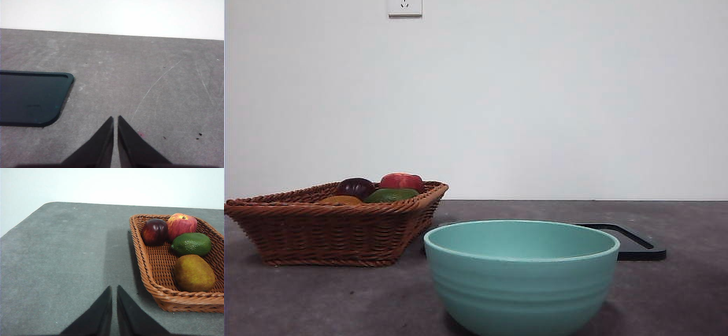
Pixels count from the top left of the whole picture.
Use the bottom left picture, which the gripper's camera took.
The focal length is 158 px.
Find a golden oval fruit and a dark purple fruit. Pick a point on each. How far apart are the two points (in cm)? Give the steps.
Golden oval fruit: at (194, 273), depth ≈ 25.3 cm
Dark purple fruit: at (154, 231), depth ≈ 36.3 cm
Gap in the image plane ≈ 8.8 cm
Depth gap = 36.3 − 25.3 = 11.0 cm
Total distance = √(gap in the image plane² + depth gap²) = √(8.8² + 11.0²) = 14.1 cm
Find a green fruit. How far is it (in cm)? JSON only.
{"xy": [191, 243], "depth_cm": 32.6}
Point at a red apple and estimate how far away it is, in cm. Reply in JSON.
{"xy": [181, 225], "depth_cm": 36.5}
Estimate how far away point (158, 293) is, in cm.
19.8
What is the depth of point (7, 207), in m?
0.694
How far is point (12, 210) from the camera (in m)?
0.703
